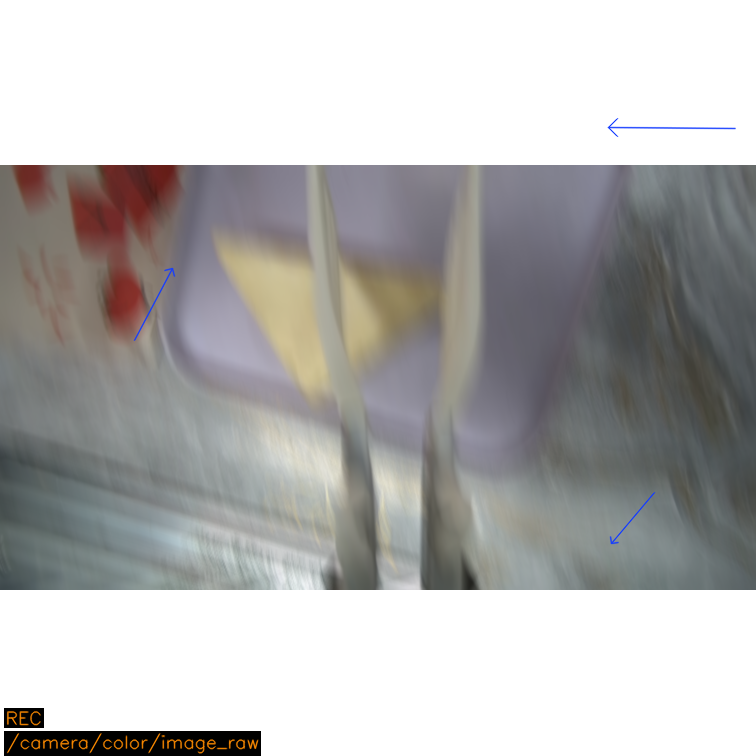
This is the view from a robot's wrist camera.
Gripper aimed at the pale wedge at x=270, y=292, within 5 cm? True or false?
False.
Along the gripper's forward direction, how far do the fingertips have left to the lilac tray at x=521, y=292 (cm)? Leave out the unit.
15.8
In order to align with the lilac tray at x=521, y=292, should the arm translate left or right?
right
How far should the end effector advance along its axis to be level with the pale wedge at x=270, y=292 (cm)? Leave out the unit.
10.5
